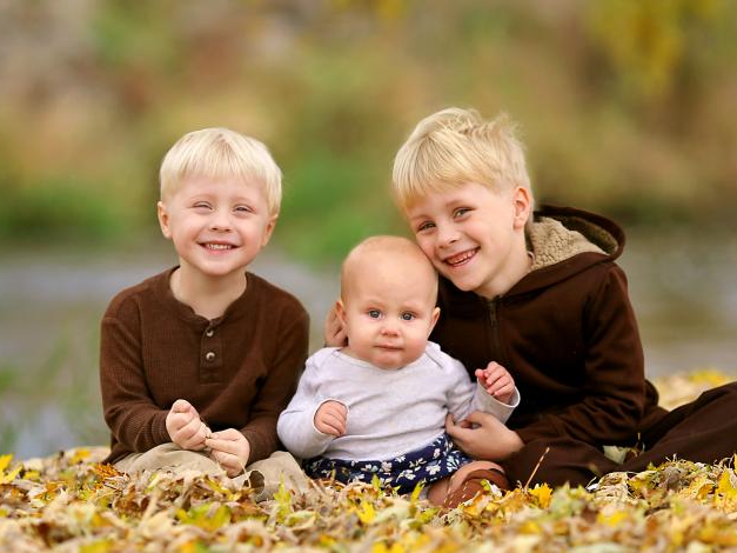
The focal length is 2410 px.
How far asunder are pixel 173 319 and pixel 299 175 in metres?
22.4

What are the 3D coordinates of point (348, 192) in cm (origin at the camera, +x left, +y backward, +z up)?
(24, -2922, 102)

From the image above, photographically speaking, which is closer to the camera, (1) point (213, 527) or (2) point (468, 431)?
(1) point (213, 527)

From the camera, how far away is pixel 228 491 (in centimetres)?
636

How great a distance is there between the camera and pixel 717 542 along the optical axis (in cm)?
554

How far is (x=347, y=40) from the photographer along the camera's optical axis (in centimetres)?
3406

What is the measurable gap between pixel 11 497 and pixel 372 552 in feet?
4.04

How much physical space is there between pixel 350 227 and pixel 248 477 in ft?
66.8

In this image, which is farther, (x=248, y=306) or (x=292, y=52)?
(x=292, y=52)

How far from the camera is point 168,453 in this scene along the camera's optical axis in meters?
6.85

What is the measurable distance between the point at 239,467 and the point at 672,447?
1381mm

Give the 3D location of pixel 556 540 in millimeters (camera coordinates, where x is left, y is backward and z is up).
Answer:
(-433, -5542, -607)

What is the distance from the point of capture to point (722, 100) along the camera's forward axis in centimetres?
3163

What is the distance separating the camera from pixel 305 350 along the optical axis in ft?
24.6

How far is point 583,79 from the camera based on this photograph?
31.7 metres

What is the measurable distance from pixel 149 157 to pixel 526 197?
72.5 ft

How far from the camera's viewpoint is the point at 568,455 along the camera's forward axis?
7108 mm

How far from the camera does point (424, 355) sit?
23.8 feet

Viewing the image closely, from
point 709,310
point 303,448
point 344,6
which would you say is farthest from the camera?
point 709,310

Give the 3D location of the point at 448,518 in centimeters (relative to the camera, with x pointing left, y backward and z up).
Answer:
(-21, -637, -64)

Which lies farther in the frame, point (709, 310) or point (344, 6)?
point (709, 310)

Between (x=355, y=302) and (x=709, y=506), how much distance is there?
127 centimetres

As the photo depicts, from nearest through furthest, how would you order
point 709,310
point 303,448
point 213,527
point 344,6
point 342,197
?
1. point 213,527
2. point 303,448
3. point 344,6
4. point 709,310
5. point 342,197
